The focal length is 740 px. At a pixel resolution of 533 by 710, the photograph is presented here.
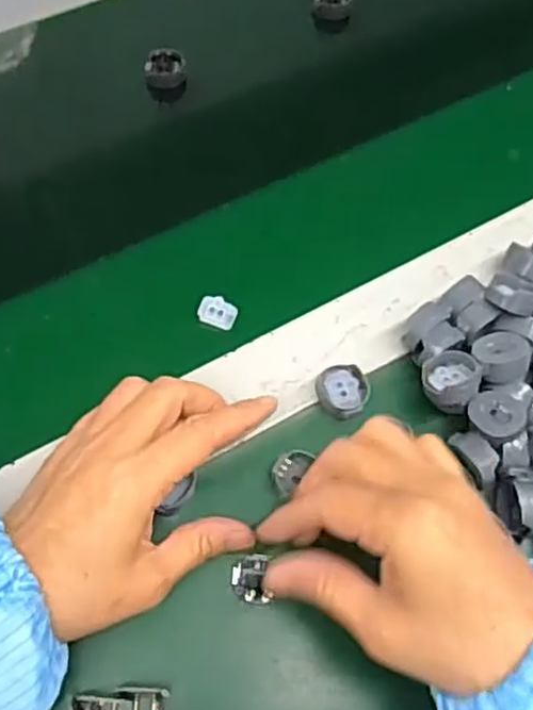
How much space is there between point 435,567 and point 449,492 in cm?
3.3

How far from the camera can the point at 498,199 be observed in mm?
490

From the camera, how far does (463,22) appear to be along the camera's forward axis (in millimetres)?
1264

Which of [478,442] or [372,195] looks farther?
[372,195]

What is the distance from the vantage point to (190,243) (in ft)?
1.449

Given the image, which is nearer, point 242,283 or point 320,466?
point 320,466

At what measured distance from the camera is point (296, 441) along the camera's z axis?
15.76 inches

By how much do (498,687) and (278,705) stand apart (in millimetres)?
116

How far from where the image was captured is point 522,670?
0.273 metres

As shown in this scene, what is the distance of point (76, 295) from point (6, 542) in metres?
0.167

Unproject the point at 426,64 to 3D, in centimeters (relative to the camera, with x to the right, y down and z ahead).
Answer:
(28.3, -51.5, 130.1)

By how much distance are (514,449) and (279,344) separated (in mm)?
134

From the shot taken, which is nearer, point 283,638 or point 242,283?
point 283,638

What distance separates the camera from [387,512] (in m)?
0.297

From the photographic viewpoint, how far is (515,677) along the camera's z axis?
0.272 metres

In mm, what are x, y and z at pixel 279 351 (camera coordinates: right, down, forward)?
(7, -2, 419)

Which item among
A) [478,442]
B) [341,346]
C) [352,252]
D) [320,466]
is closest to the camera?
[320,466]

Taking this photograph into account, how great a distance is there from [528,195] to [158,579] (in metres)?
0.338

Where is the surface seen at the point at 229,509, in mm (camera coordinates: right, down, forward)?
(-19, 79, 385)

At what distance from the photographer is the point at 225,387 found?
15.86 inches

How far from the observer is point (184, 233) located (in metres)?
0.444

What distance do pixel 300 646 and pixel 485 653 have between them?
0.351 ft

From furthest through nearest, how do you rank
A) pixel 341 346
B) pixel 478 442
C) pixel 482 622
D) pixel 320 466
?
pixel 341 346 → pixel 478 442 → pixel 320 466 → pixel 482 622
